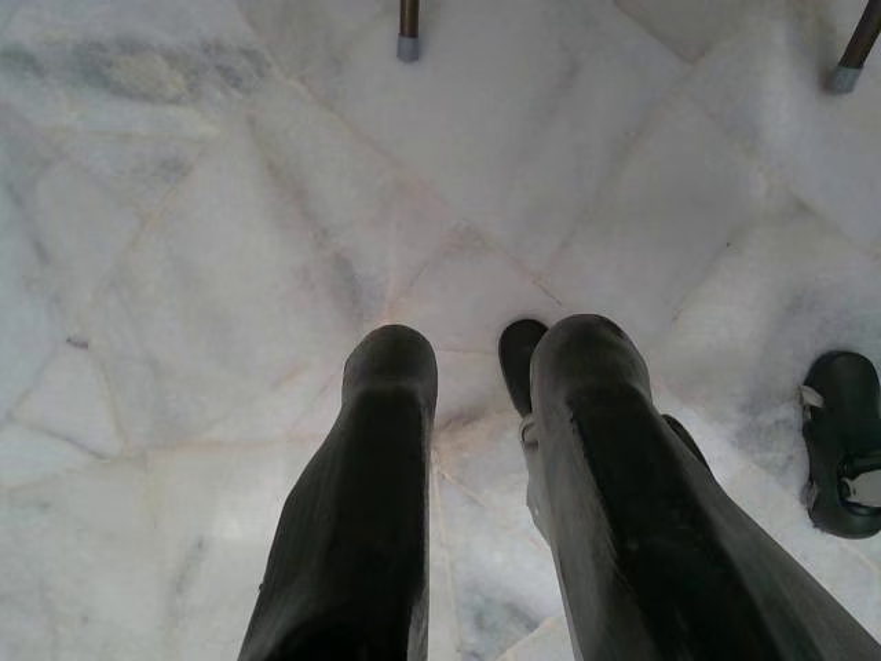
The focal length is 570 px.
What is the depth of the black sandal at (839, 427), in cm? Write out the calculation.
True span ≈ 18.3 cm
Opposite edges: (839, 350), (839, 536)
Span in the image = 536 - 350 = 186 px
Distance from the camera = focal length · true span / span in the image = 570 · 18.3 / 186 = 56.1 cm
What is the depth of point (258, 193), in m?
0.636
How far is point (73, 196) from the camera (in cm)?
67.0
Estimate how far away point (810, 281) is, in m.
0.576
